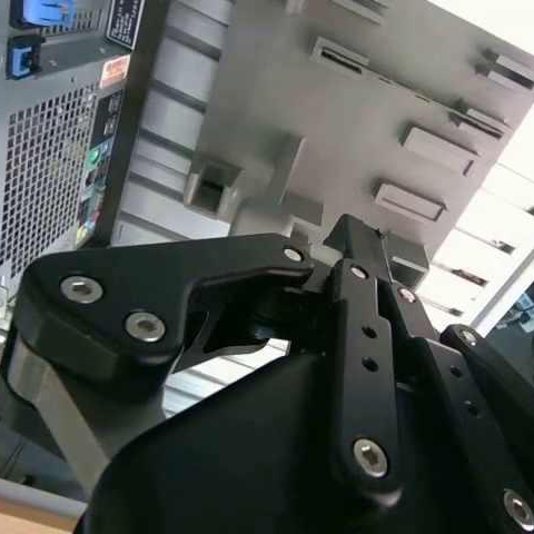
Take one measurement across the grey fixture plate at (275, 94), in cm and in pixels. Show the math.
Physical span ≈ 21.7 cm
Edge pixels: (215, 83), (499, 154)
Span in pixels = sqrt((499 - 215)^2 + (154 - 83)^2) = 293 px
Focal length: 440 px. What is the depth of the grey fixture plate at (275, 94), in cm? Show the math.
Distance = focal length * physical span / span in pixels = 440 * 21.7 / 293 = 32.6 cm
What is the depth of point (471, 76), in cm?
30.4
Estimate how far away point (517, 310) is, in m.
1.36
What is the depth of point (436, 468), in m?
0.08
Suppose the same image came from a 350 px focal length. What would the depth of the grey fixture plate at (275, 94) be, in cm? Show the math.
Distance = focal length * physical span / span in pixels = 350 * 21.7 / 293 = 25.9 cm
